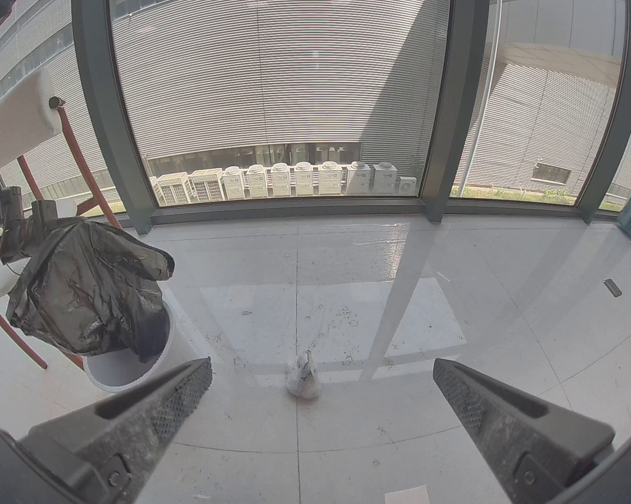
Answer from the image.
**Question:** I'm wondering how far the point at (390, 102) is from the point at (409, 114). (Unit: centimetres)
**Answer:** 10.2 centimetres.

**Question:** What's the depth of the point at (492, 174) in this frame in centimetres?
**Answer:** 103.6 centimetres.

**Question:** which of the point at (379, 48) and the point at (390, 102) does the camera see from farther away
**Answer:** The point at (390, 102).

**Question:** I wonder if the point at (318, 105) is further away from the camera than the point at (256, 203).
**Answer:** No.

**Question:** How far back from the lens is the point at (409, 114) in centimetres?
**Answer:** 87.2 centimetres.

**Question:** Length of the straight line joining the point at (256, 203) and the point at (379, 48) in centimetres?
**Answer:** 85.5 centimetres.

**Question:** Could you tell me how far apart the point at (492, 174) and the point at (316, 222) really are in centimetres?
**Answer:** 100.2 centimetres.

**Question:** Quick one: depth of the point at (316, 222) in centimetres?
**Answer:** 105.2 centimetres.

